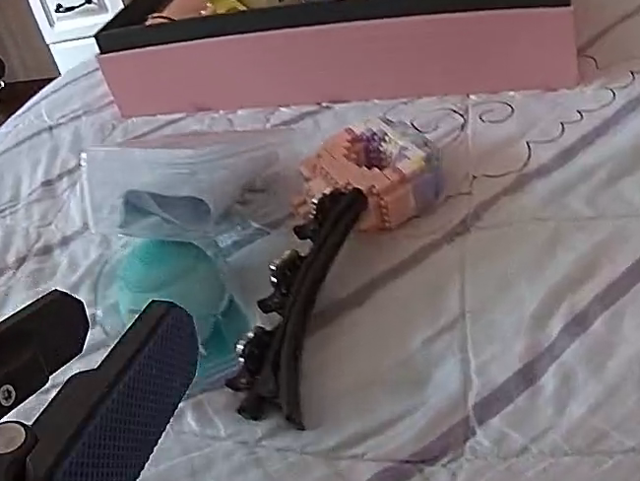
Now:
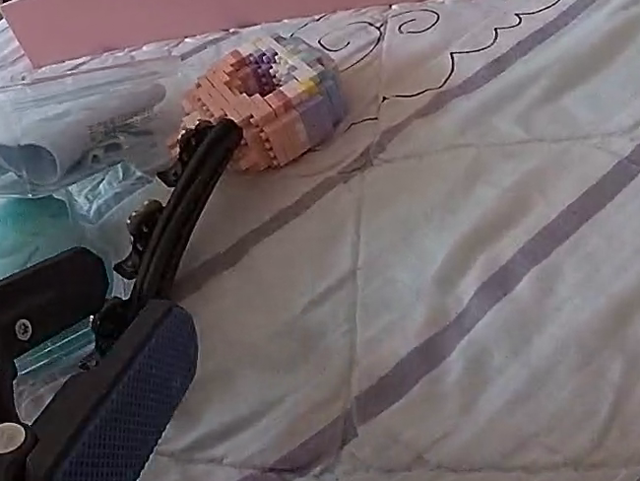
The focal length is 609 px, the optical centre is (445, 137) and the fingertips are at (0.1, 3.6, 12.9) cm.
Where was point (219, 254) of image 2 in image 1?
[347, 295]
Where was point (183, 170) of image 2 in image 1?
[320, 227]
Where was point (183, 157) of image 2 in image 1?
[319, 217]
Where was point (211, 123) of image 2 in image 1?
[342, 191]
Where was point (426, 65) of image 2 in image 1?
[507, 151]
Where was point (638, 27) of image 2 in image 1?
out of view
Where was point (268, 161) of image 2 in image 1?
[382, 223]
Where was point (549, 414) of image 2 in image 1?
[620, 416]
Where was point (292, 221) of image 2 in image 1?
[408, 272]
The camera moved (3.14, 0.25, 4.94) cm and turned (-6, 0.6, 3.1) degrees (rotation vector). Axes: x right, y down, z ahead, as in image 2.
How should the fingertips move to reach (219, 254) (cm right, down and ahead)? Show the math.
Match in image 1: (347, 295)
Lens distortion: too large to triangulate
Depth ≈ 17.2 cm
Right of the camera ≈ -6.8 cm
Down from the camera ≈ 3.5 cm
Offset = (right, down, depth) - fingertips = (-6.8, 3.5, 17.2) - (0.1, 3.6, 12.9) = (-6.9, -0.1, 4.3) cm
Between the fingers? no
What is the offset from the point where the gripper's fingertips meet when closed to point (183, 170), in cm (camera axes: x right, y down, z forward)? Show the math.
Match in image 1: (320, 227)
Lens distortion: too large to triangulate
Depth ≈ 16.9 cm
Right of the camera ≈ -7.8 cm
Down from the camera ≈ 1.0 cm
Offset = (right, down, depth) - fingertips = (-7.8, 1.0, 16.9) - (0.1, 3.6, 12.9) = (-7.9, -2.6, 4.0) cm
Between the fingers? no
